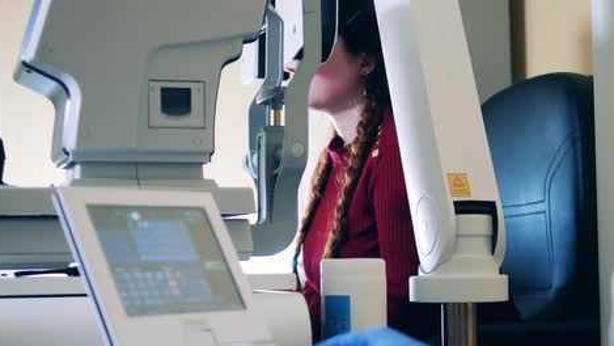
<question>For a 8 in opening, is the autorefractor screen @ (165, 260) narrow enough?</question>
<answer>Yep</answer>
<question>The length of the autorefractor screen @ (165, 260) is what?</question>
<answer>21.6 cm</answer>
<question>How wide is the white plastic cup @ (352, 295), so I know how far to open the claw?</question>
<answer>8.8 cm</answer>
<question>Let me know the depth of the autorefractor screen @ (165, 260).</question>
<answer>178.6 cm</answer>
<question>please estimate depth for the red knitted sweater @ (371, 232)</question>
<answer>281.2 cm</answer>
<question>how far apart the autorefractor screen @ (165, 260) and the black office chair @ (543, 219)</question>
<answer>103.5 cm</answer>
